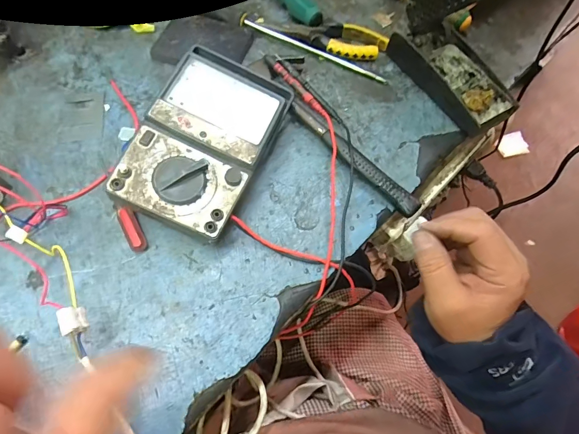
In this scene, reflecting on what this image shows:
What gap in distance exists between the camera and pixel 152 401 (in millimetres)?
296

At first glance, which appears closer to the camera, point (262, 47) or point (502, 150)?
point (262, 47)

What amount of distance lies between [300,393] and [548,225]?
4.227ft

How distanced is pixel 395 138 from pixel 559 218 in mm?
1258

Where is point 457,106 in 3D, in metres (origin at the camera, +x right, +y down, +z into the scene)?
(0.192, -0.126, 0.426)

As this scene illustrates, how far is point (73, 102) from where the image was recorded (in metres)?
0.418

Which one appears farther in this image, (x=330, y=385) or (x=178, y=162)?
(x=330, y=385)

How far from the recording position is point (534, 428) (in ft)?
1.006

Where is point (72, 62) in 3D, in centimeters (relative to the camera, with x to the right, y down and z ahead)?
(-26.2, -18.6, 44.1)

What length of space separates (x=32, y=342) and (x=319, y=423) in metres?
0.266

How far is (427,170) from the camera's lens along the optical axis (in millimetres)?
419

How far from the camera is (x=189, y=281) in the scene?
0.340 metres

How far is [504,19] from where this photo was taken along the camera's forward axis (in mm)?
537

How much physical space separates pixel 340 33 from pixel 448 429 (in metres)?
0.538

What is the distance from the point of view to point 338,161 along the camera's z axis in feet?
1.308

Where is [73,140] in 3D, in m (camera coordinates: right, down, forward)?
(-0.235, -0.083, 0.397)

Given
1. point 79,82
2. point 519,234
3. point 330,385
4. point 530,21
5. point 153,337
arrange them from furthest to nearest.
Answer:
point 519,234
point 530,21
point 330,385
point 79,82
point 153,337

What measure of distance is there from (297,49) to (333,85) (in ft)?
0.232

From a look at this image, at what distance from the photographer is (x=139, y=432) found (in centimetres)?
28.7

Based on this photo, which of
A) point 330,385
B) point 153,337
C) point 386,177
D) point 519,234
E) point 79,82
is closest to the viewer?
point 153,337

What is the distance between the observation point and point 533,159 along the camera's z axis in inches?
56.50

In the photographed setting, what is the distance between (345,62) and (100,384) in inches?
17.76
